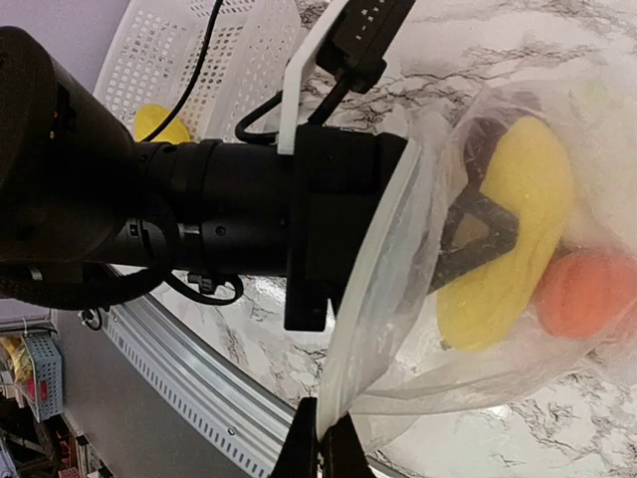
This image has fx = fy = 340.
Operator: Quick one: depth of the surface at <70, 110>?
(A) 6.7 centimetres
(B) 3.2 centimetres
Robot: A
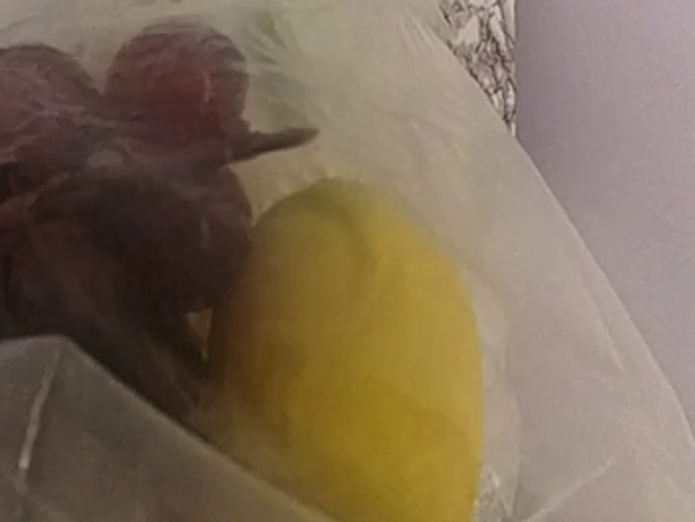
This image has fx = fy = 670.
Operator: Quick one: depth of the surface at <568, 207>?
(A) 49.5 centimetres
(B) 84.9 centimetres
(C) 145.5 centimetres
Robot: A
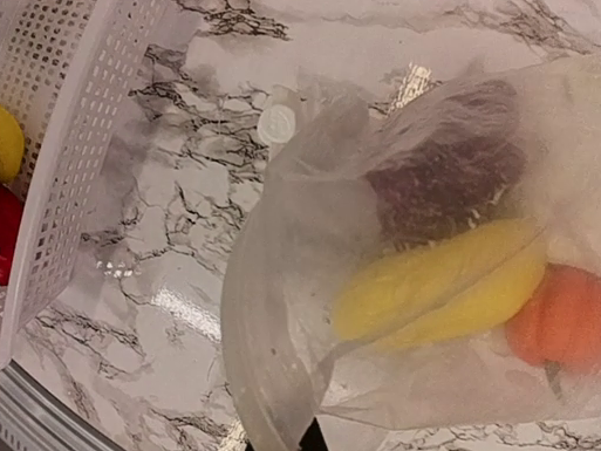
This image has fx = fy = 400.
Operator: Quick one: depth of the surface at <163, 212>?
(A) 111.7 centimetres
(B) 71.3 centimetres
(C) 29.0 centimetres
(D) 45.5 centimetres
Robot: C
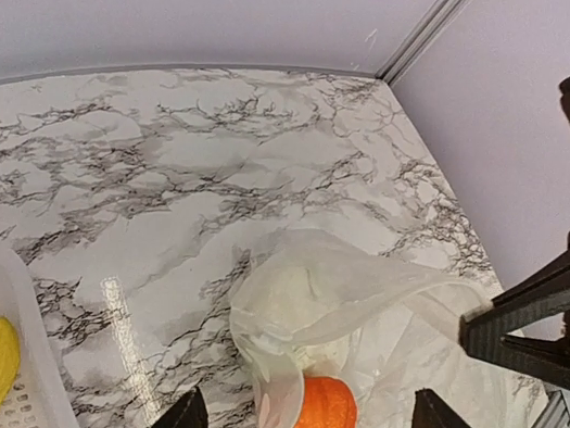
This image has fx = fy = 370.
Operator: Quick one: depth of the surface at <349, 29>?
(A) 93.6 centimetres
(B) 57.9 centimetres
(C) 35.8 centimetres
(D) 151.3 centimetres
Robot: B
